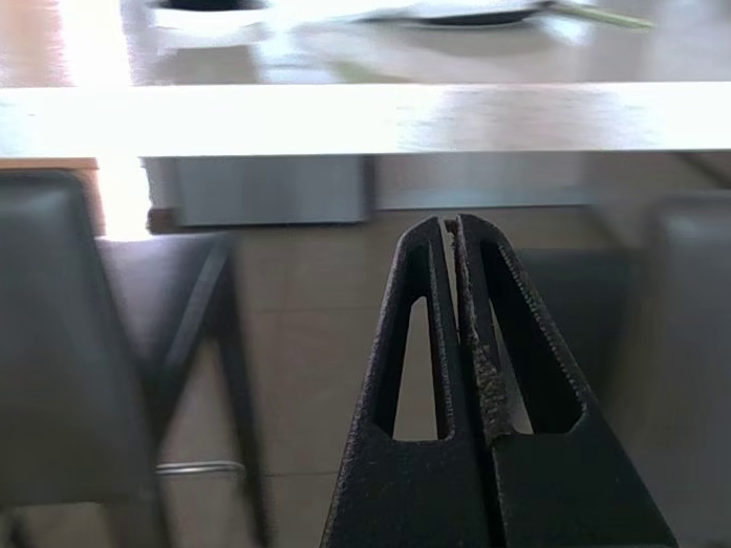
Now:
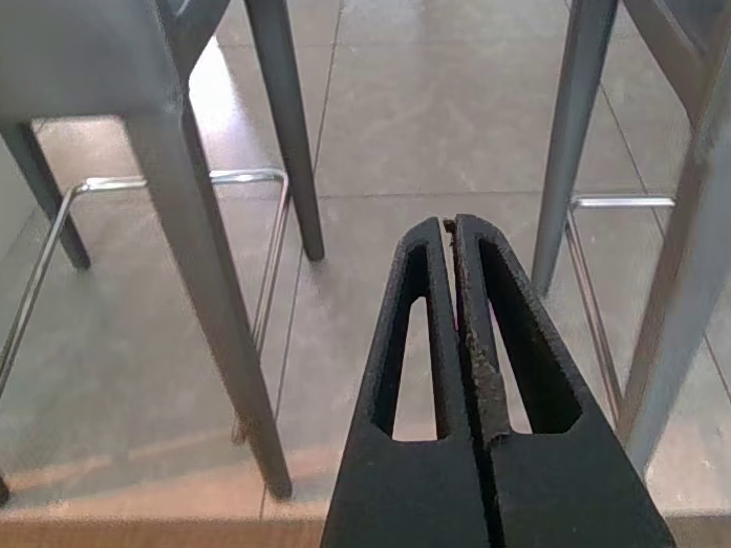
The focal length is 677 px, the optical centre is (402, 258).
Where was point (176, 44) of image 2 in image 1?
[156, 437]
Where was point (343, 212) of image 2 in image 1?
[292, 491]
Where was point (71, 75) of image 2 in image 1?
[61, 473]
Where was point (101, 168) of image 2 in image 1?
hidden
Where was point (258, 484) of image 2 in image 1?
out of view
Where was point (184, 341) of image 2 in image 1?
out of view
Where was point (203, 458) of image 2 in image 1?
out of view
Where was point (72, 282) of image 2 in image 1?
out of view
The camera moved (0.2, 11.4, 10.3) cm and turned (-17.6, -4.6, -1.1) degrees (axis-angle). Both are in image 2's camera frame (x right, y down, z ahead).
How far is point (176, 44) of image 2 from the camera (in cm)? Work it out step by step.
Same point in image 1: (156, 437)
Lens distortion: small
With the camera's turn undone = (156, 437) rotated by (17.6, 4.6, 1.1) degrees = (221, 219)
Disparity in y = 219 - 44 = 175 px
Pixels from centre = 219 - 258 = -39 px
Depth = (focal length * move down - pixels from centre * move ahead) / disparity = (677 * 11.4 - (-39) * 10.3) / 175 = (7717.8 - (-401.7)) / 175 = 8119.5 / 175 = 46.4 cm
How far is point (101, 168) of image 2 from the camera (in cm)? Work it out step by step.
Same point in image 1: hidden, so can't triangulate
Depth by eye: about 135.2 cm
